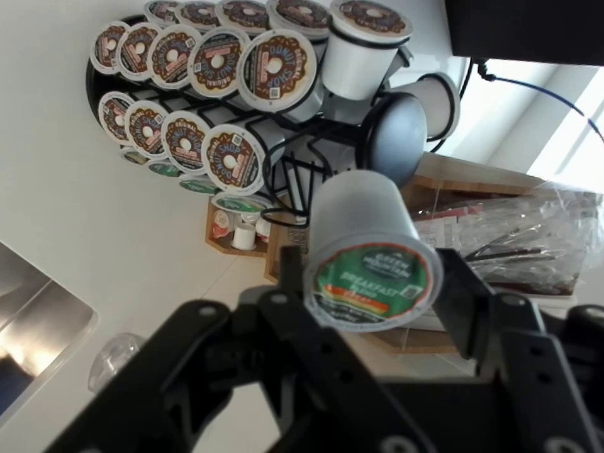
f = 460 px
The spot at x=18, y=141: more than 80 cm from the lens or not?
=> no
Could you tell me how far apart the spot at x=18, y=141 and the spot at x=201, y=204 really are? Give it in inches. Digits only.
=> 9.2
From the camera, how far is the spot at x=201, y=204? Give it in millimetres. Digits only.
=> 619
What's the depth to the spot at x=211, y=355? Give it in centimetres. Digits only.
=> 10.8
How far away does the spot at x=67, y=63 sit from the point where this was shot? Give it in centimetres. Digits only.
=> 44.8
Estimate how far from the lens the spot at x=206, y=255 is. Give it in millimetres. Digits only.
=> 653
